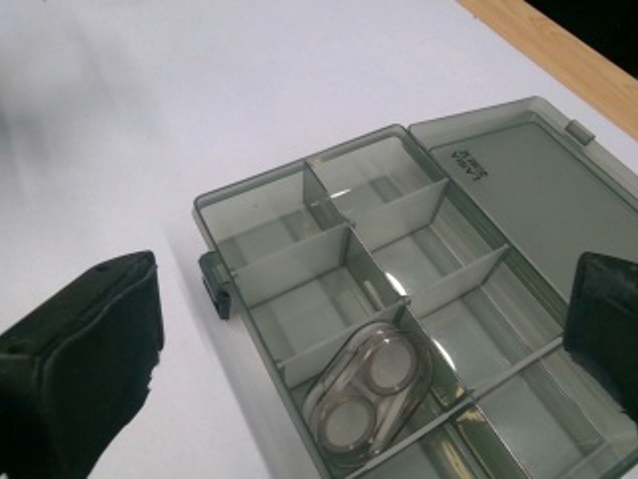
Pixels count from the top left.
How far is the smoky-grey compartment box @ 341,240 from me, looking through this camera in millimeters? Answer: 224mm.
